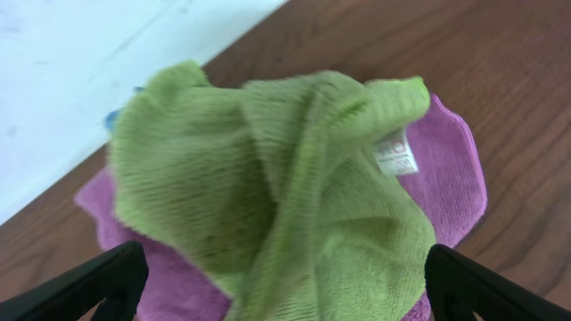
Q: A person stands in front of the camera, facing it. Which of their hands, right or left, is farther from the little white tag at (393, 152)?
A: right
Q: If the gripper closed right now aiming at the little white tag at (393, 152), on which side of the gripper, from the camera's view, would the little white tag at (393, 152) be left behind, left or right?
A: right
